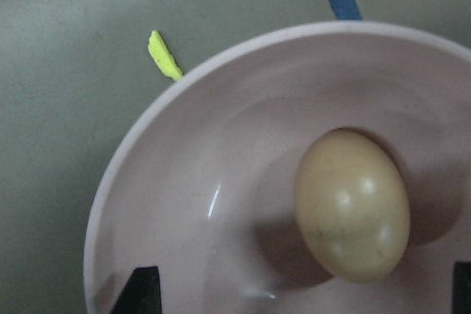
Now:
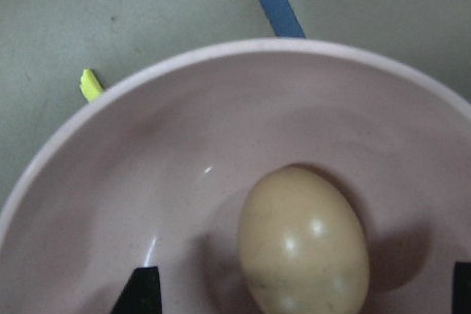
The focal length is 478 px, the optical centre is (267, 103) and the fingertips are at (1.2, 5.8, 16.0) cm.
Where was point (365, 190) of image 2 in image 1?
[408, 153]
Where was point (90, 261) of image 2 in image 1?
[162, 207]
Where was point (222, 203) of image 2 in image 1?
[275, 161]
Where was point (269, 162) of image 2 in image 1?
[320, 125]
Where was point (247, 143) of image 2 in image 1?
[301, 108]
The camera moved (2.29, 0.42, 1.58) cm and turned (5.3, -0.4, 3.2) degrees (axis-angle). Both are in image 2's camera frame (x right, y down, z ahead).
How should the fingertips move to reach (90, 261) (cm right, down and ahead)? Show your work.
Match in image 1: (162, 207)
Lens distortion: small
With the camera's turn undone = (162, 207) rotated by (-5.3, 0.4, -3.2) degrees = (170, 260)
Parallax in x = 170 − 90 = 80 px
Pixels from centre = 170 − 267 = -97 px
Depth = (focal length × move right − pixels from centre × move ahead) ÷ parallax = (478 × 2.29 − (-97) × 1.58) ÷ 80 = (1094.62 − (-153.26)) ÷ 80 = 1247.88 ÷ 80 = 15.6 cm
Right of the camera = (x − centre x) × depth ÷ focal length = (90 − 267) × 15.6 ÷ 478 = -5.8 cm
Down from the camera = (y − centre y) × depth ÷ focal length = (261 − 103) × 15.6 ÷ 478 = 5.2 cm
Offset = (right, down, depth) − fingertips = (-5.8, 5.2, 15.6) − (1.2, 5.8, 16.0) = (-7.0, -0.6, -0.4) cm
If I closed now, would that point be between the fingertips? no
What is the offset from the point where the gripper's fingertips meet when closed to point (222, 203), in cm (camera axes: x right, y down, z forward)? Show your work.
Match in image 1: (275, 161)
Lens distortion: small
With the camera's turn undone = (275, 161) rotated by (-5.3, 0.4, -3.2) degrees = (283, 206)
Parallax in x = 283 − 222 = 61 px
Pixels from centre = 283 − 267 = 16 px
Depth = (focal length × move right − pixels from centre × move ahead) ÷ parallax = (478 × 2.29 − 16 × 1.58) ÷ 61 = (1094.62 − 25.28) ÷ 61 = 1069.34 ÷ 61 = 17.5 cm
Right of the camera = (x − centre x) × depth ÷ focal length = (222 − 267) × 17.5 ÷ 478 = -1.6 cm
Down from the camera = (y − centre y) × depth ÷ focal length = (203 − 103) × 17.5 ÷ 478 = 3.7 cm
Offset = (right, down, depth) − fingertips = (-1.6, 3.7, 17.5) − (1.2, 5.8, 16.0) = (-2.8, -2.1, 1.5) cm
If I closed now, would that point be between the fingertips? no
